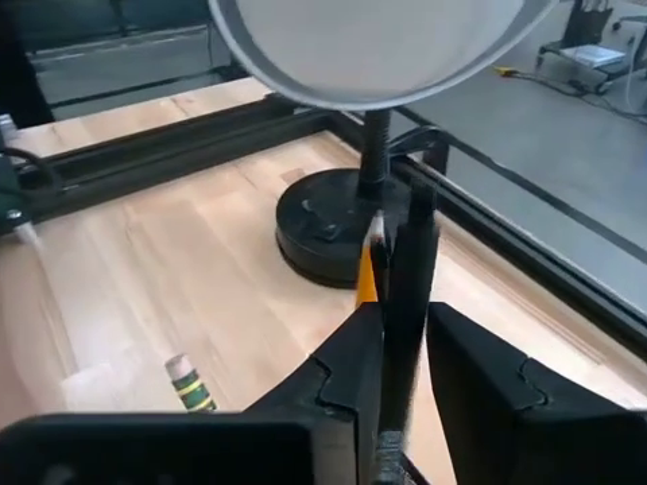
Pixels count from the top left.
- measured depth of point (57, 264): 370 millimeters.
- viewer distance to point (35, 252): 382 millimeters.
- viewer distance to point (18, 197): 393 millimeters.
- point (560, 359) depth estimate: 289 millimeters.
- distance to point (514, 282) minus distance to point (171, 446): 310 millimeters.
- point (642, 59) camera range: 2461 millimeters.
